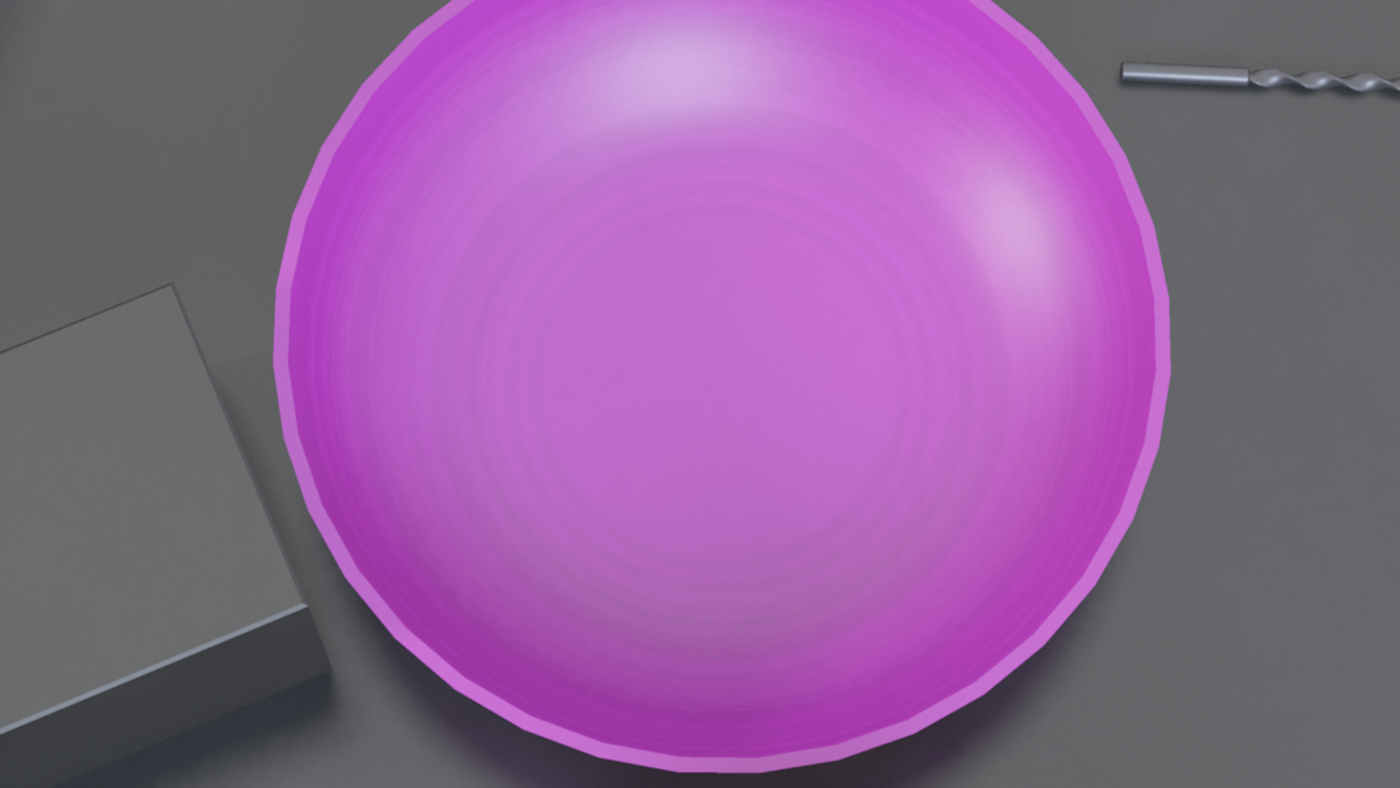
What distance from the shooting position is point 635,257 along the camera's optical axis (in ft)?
2.93

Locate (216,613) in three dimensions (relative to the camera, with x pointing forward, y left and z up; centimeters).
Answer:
(81.3, 9.6, -4.3)

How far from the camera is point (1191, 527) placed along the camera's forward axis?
34.75 inches

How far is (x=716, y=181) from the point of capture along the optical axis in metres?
0.90

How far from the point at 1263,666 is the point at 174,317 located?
24.2cm

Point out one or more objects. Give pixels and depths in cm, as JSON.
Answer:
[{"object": "bowl", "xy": [722, 364], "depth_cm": 88.8}]

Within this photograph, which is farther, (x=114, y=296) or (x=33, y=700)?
(x=114, y=296)

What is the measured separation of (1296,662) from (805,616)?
105mm

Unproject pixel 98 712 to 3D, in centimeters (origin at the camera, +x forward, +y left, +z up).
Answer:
(82.4, 12.1, -6.4)

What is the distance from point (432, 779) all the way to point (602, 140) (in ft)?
0.47

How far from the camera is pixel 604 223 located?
0.90 m

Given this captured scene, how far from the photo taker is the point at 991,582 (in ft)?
2.82

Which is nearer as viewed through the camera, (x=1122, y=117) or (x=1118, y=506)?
(x=1118, y=506)

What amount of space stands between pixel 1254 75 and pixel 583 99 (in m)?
0.15

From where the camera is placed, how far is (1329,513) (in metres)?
0.88

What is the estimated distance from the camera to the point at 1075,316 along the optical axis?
2.862 ft

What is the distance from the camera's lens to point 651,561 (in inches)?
34.47
